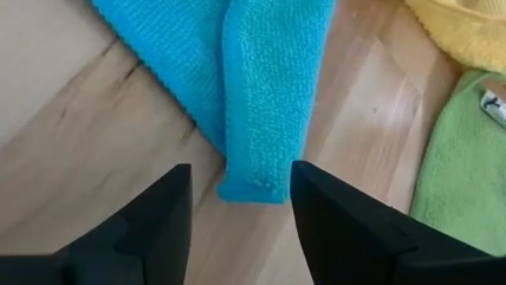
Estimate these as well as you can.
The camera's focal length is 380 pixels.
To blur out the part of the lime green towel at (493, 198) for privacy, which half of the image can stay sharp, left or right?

left

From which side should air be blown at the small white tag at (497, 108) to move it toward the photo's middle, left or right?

right

